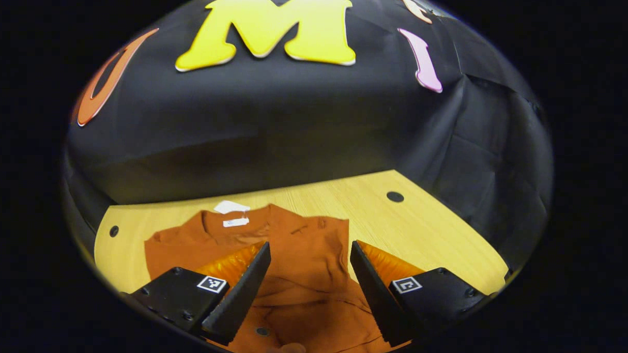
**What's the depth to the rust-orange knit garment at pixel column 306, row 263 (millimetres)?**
231

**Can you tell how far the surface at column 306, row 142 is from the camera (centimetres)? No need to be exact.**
35

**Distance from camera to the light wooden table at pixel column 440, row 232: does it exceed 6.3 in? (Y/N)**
Y

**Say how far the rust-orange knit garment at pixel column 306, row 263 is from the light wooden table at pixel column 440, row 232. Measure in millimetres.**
320

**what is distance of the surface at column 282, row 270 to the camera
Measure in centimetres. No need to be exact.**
21

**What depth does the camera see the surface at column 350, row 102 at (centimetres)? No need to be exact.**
32

